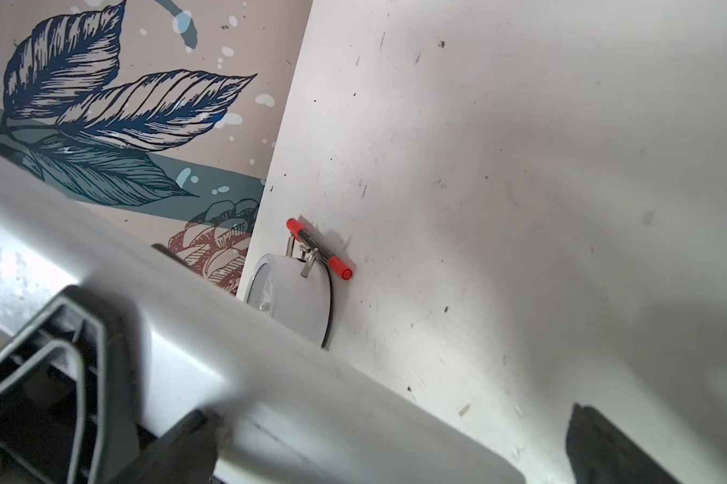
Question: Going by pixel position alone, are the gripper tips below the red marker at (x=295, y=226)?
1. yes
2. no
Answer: 1

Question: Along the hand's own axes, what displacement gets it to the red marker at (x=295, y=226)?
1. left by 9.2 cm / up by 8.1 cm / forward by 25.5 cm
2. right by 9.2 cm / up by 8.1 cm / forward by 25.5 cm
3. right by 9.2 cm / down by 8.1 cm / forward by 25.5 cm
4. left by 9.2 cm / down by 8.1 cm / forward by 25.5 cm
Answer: 4

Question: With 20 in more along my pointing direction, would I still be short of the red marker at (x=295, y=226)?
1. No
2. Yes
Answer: 1

